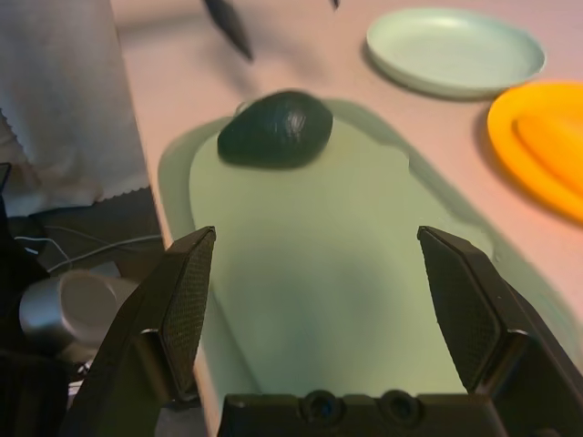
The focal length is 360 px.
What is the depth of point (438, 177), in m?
0.27
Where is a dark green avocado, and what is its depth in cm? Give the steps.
Position in the image: (284, 129)
Edges: (223, 129), (331, 129)
Size in pixels = 331 - 223 = 108 px
Real size ≈ 8.3 cm
Depth = focal length × real size / size in pixels = 360 × 8.3 / 108 = 27.7 cm
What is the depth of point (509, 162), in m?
0.27
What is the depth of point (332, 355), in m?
0.19
